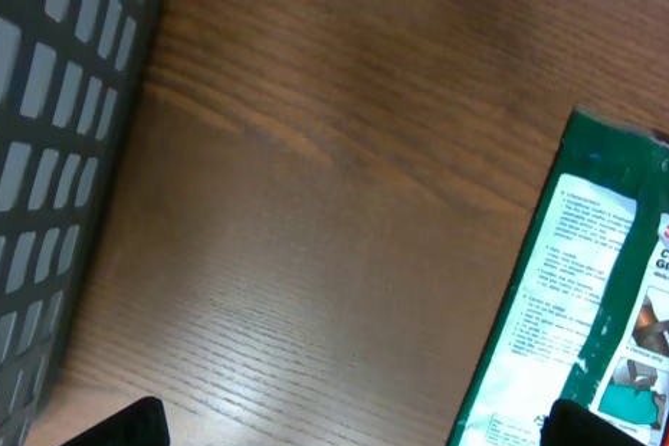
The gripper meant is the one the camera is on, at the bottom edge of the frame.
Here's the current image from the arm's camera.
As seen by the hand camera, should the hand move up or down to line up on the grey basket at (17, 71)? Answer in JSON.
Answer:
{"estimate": "up"}
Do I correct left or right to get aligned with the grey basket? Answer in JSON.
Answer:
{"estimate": "left"}
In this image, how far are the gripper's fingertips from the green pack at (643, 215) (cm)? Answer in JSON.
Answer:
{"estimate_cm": 27.6}
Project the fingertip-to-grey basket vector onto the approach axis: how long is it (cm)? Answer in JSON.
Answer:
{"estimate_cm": 9.5}
